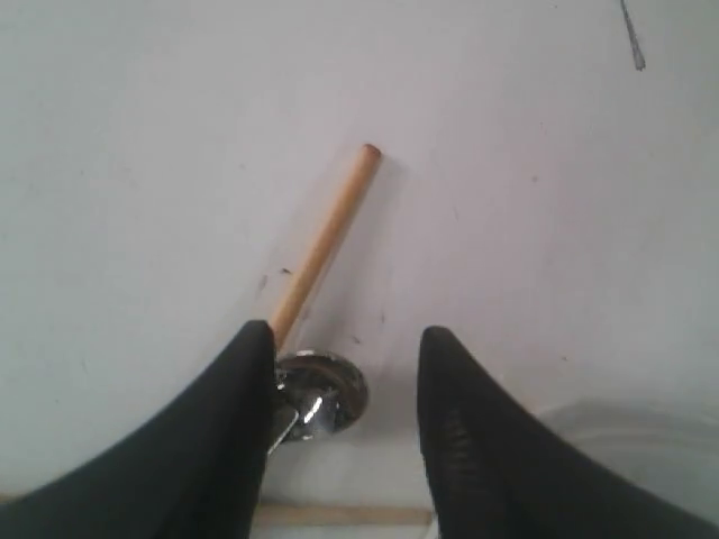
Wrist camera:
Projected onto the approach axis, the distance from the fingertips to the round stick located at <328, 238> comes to 0.06 m.
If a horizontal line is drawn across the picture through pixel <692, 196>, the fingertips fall below it.
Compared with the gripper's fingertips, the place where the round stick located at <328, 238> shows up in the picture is higher.
